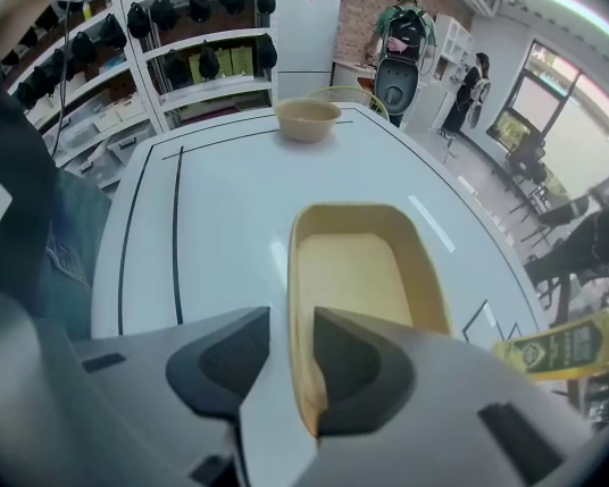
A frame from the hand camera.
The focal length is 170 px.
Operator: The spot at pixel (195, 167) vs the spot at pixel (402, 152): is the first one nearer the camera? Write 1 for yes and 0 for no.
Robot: 1
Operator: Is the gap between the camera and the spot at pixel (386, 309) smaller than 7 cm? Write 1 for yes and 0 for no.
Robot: 0
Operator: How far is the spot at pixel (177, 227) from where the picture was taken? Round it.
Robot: approx. 17 cm
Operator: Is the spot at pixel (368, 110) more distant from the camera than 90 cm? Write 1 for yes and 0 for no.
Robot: 0
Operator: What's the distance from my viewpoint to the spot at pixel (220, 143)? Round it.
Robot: approx. 26 cm
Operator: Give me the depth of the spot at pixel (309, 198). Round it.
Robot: approx. 21 cm
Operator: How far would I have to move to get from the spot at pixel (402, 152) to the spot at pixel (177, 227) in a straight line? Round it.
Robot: approx. 39 cm
